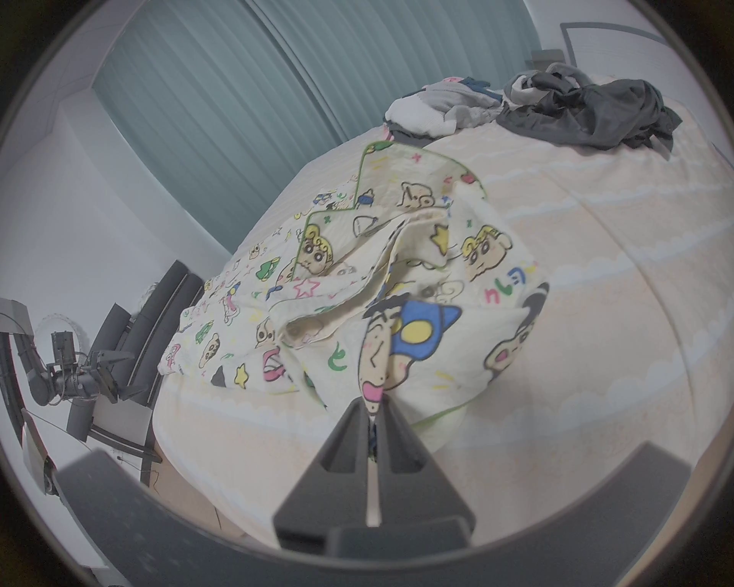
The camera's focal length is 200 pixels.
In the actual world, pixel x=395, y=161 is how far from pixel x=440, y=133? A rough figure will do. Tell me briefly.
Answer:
They're about 29cm apart.
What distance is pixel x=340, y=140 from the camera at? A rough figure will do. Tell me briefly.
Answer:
I'd say 119cm.
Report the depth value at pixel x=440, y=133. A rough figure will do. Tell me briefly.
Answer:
Around 32cm.
